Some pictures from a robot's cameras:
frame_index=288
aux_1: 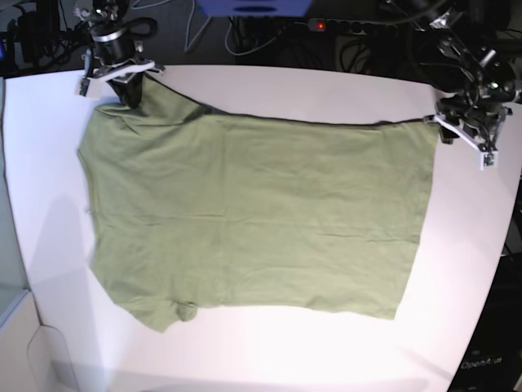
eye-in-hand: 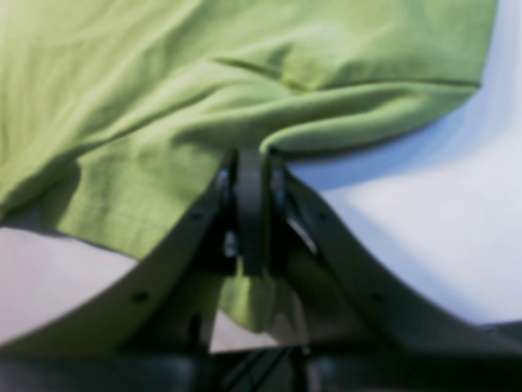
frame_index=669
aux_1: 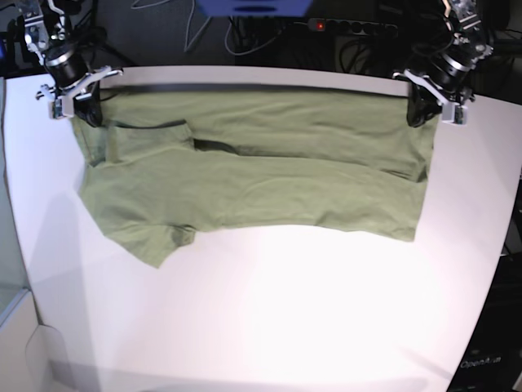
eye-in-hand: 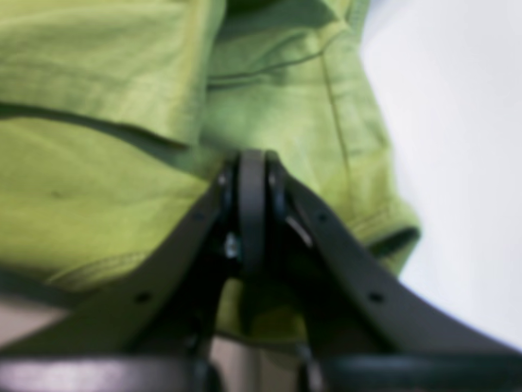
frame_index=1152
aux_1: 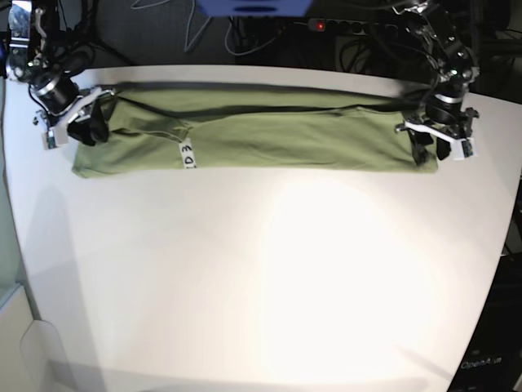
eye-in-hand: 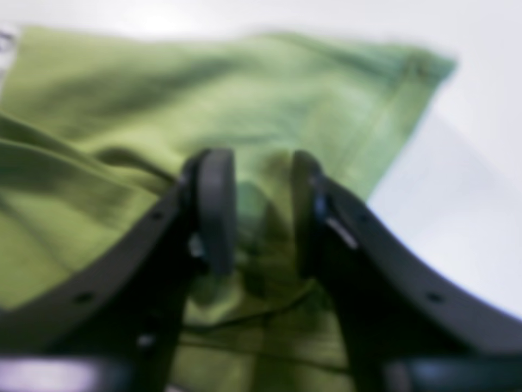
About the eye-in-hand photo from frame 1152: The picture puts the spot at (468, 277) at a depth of 13.0 cm.
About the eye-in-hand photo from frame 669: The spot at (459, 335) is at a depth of 4.9 cm.
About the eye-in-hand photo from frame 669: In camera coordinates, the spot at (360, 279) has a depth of 6.2 cm.
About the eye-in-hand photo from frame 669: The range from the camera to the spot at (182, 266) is 6.6 cm.
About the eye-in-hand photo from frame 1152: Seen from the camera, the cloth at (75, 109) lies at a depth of 14.1 cm.
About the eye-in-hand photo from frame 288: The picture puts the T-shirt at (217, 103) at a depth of 12.4 cm.
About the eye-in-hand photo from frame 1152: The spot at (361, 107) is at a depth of 12.8 cm.
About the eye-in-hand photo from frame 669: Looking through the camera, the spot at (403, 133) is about 12.7 cm away.
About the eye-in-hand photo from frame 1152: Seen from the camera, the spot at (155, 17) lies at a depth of 18.0 cm.
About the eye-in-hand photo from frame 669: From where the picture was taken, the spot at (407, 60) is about 13.5 cm away.
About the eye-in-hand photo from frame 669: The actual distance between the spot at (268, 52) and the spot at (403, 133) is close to 6.9 cm.
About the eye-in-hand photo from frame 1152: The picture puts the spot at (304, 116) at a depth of 13.1 cm.
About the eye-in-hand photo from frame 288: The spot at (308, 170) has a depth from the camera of 11.6 cm.
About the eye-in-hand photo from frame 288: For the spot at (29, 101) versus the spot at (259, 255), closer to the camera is the spot at (259, 255).
